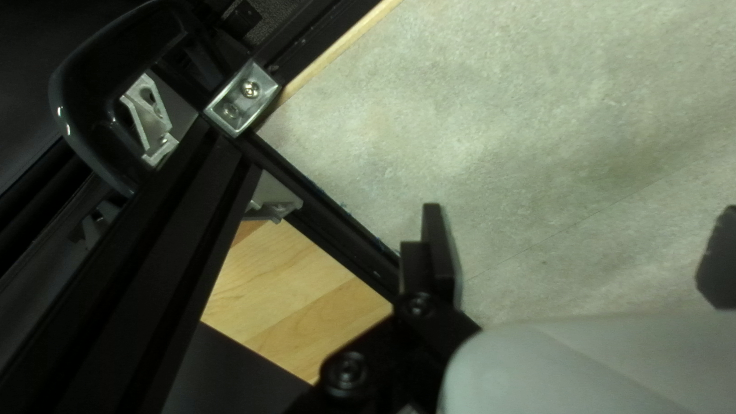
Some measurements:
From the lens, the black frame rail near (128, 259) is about 158 mm away.
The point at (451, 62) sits 224 mm from the camera.
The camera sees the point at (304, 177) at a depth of 266 mm.
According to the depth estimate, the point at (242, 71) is 226 mm from the camera.
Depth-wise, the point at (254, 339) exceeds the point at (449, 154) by 112 mm.
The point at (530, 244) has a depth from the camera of 295 mm.
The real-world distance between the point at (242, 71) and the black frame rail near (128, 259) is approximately 108 mm.
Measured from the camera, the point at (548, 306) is 332 mm away.
